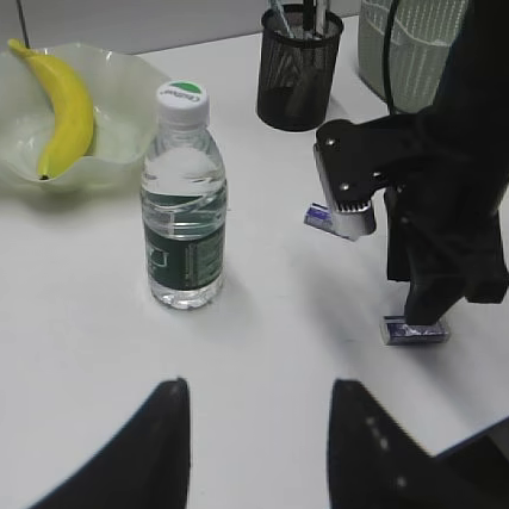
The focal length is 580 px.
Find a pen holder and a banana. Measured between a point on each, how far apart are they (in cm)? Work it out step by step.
Pen holder: pixel (297, 68), depth ≈ 58.0 cm
Banana: pixel (69, 142), depth ≈ 53.2 cm
Offset in the image plane ≈ 22.5 cm
Depth offset = 58.0 - 53.2 = 4.8 cm
Total distance = √(offset in the image plane² + depth offset²) = √(22.5² + 4.8²) = 23.0 cm
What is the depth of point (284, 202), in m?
0.547
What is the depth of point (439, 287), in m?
0.343
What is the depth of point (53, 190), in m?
0.518
